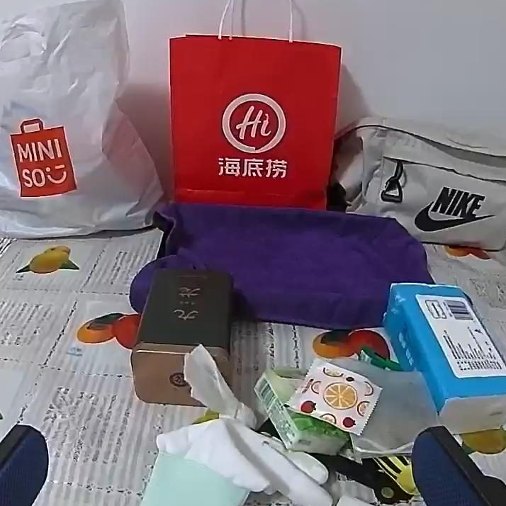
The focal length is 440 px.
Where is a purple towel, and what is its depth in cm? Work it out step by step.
Pixel: (318, 268)
Edges: (159, 254), (430, 279)
Size in pixels = √((430 − 159)² + (279 − 254)²) = 272 px
True size ≈ 33.8 cm
Distance from the camera = focal length × true size / size in pixels = 440 × 33.8 / 272 = 54.7 cm
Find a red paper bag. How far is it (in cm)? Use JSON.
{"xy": [251, 102], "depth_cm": 53.5}
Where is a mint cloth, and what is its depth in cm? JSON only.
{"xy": [188, 502], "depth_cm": 27.1}
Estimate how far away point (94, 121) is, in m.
0.475
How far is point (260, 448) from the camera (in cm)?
30.2
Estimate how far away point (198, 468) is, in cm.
27.9
